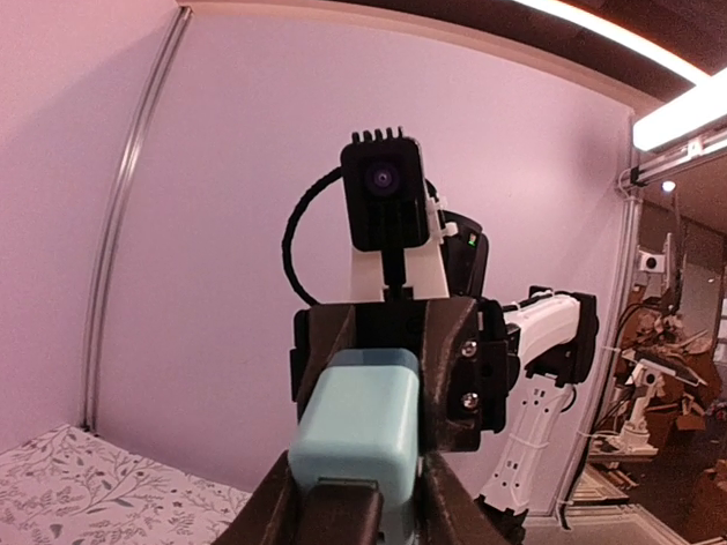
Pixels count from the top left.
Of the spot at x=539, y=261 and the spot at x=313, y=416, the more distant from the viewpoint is the spot at x=539, y=261.
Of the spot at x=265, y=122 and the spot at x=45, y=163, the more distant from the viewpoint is the spot at x=265, y=122.
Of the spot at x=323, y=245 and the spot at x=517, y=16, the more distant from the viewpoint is the spot at x=517, y=16.
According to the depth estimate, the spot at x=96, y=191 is 0.629m from the camera.
